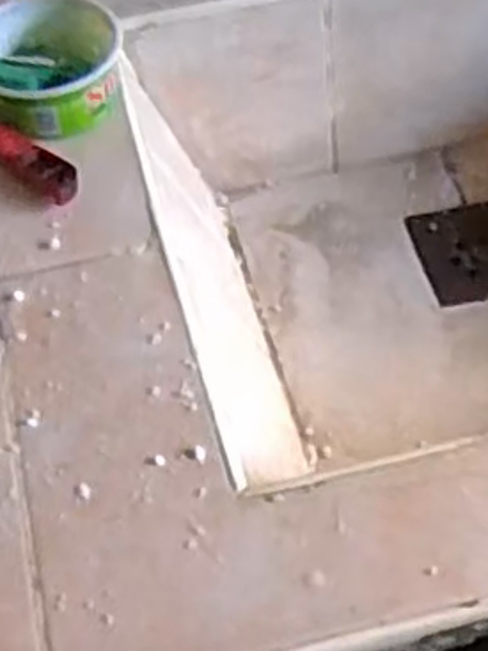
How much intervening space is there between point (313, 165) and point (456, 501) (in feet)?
1.661

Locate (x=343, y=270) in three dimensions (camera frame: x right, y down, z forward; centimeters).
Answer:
(9.0, -4.9, 94.1)

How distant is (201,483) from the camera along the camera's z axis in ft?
1.982

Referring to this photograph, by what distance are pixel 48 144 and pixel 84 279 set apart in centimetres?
12.2

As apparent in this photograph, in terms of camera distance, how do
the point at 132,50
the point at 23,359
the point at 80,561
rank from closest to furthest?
the point at 80,561, the point at 23,359, the point at 132,50

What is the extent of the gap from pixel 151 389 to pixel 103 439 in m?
0.044

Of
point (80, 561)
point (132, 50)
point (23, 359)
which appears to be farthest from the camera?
point (132, 50)

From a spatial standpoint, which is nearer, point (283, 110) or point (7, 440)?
point (7, 440)

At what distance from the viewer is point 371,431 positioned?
2.731 ft

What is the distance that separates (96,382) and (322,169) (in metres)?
0.439

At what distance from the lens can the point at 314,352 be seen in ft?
2.913

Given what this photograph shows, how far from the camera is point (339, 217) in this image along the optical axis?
3.217 ft

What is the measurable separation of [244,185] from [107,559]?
51.4 cm

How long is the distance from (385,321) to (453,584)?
1.251 ft

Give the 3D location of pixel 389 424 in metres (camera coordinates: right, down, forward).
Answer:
(0.119, 0.082, 0.838)

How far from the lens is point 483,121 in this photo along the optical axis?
1.040 metres

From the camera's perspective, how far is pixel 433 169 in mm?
1024

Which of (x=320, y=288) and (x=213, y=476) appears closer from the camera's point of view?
(x=213, y=476)

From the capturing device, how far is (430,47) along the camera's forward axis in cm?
98.7

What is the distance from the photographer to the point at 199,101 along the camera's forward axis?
0.955 m

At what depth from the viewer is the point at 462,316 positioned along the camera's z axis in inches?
35.73

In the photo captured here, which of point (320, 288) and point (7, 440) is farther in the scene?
point (320, 288)

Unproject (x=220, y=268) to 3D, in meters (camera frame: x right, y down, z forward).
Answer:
(-0.019, -0.046, 0.866)
